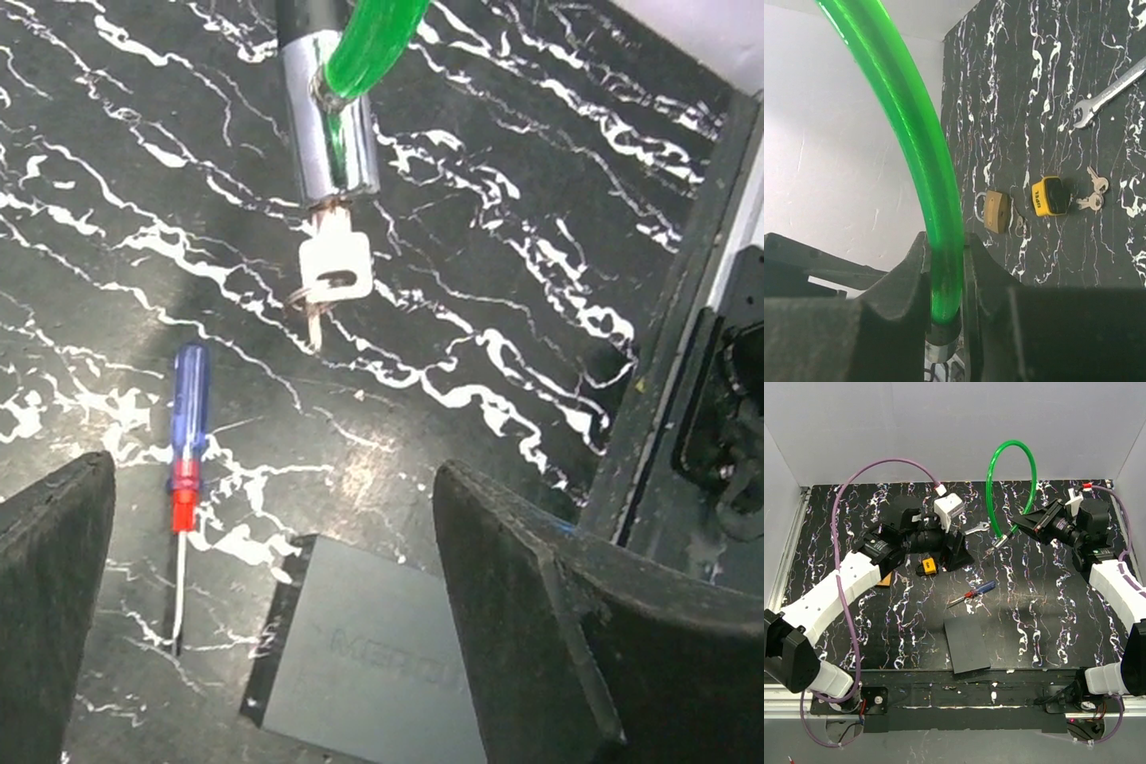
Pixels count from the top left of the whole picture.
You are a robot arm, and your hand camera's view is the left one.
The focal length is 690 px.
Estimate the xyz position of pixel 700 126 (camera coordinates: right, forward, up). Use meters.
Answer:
(0.253, 0.593, 0.205)

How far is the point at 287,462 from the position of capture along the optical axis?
1.282ft

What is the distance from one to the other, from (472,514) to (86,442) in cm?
28.6

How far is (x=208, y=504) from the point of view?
36.7 cm

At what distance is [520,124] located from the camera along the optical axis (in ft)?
1.714

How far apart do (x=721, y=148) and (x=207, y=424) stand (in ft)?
1.567

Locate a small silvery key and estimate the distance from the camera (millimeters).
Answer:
[336, 263], 175 millimeters

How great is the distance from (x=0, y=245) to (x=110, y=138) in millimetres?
96

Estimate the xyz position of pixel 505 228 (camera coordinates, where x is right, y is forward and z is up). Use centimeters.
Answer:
(8.3, 49.3, 10.6)

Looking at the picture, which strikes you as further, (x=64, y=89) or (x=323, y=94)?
(x=64, y=89)

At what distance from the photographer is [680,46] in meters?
0.616

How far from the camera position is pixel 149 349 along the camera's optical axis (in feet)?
1.234

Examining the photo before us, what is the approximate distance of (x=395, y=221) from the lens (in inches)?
18.12

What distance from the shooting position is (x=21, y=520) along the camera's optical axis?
97 millimetres

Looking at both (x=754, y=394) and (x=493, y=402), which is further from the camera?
(x=754, y=394)

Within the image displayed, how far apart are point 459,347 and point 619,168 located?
0.212 metres

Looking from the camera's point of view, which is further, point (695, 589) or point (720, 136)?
point (720, 136)

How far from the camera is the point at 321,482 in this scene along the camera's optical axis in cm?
39.5
